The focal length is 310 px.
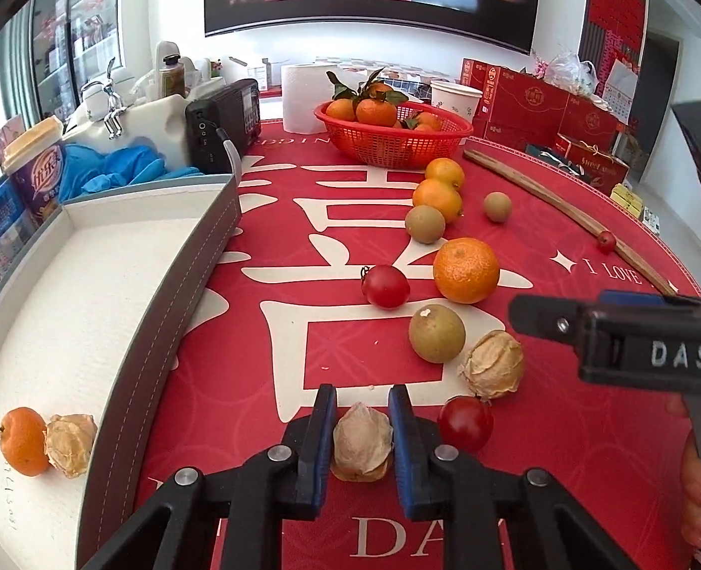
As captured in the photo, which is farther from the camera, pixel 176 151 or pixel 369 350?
pixel 176 151

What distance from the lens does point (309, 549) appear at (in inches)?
3.11

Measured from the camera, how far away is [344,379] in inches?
5.17

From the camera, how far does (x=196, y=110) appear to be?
8.43 inches

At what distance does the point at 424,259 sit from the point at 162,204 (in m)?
0.195

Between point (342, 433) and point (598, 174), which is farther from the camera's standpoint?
point (598, 174)

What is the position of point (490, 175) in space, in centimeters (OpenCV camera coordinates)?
(15.4, -12.7, 30.6)

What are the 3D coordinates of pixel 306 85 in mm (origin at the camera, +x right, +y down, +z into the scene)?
(-57, -254, 330)

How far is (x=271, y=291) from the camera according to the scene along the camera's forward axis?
16.9cm

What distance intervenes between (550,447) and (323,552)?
108 millimetres

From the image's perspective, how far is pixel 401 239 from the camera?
20.6 centimetres

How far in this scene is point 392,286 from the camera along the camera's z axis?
0.493 ft

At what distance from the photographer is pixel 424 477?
64mm

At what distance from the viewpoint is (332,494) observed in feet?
0.314

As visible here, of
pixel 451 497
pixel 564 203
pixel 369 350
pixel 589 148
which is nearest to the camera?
pixel 451 497

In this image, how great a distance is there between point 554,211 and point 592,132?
4.879 ft

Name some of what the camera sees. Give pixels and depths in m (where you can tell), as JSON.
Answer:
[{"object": "papery husk fruit", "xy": [362, 445], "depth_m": 0.090}, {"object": "grey-walled white tray", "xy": [187, 296], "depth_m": 0.141}, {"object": "cherry tomato", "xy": [465, 422], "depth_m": 0.099}, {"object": "brown kiwi", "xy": [437, 333], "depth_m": 0.124}, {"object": "radio", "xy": [225, 124]}]

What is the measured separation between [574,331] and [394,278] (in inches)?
3.46
